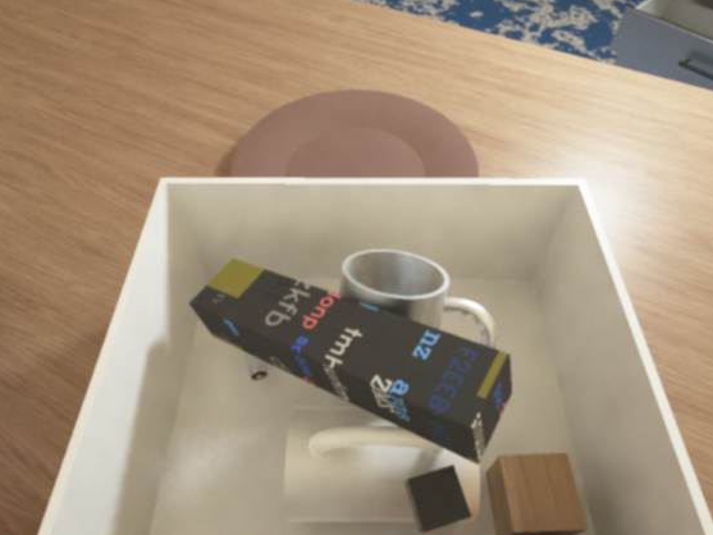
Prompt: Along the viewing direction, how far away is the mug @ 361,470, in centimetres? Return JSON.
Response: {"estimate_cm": 28.7}

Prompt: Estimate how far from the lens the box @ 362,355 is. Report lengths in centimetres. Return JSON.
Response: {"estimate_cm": 26.0}

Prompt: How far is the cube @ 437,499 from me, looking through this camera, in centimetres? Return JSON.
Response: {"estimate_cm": 25.6}

